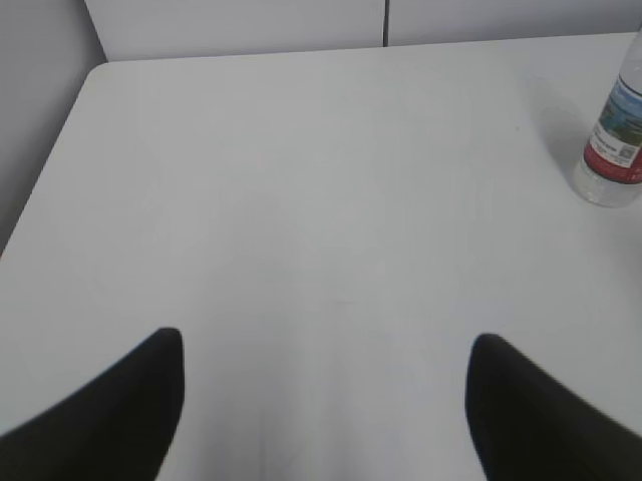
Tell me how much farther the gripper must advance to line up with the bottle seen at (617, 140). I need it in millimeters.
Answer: 305 mm
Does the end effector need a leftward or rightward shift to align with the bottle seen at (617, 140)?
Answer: right
